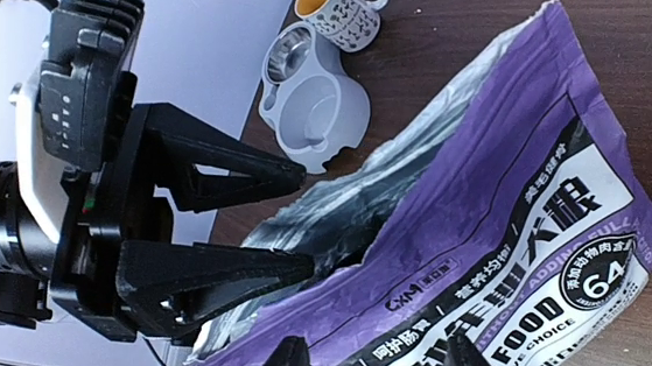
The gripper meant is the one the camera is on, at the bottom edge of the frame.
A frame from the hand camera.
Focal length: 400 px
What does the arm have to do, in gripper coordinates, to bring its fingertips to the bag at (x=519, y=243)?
Right 7.4 centimetres, then down 3.4 centimetres, then forward 8.7 centimetres
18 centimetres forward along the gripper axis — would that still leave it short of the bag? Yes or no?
No
